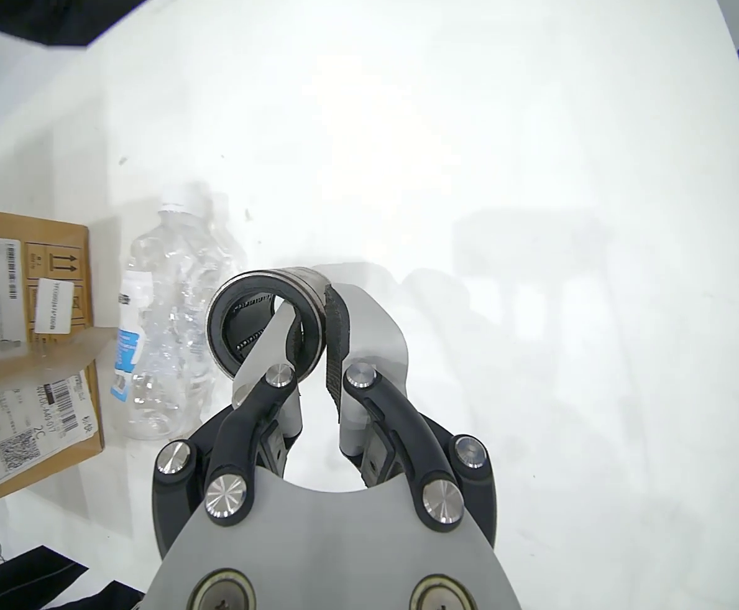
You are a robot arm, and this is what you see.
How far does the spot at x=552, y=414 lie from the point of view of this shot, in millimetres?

175 millimetres.

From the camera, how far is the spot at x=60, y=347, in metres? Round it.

0.24 metres.

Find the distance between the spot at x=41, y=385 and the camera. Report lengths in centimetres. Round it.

22 centimetres.

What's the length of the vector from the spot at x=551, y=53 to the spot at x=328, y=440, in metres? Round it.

0.28 metres.

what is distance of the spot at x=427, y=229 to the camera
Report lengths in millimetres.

186 millimetres.

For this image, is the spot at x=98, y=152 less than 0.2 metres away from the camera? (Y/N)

N.

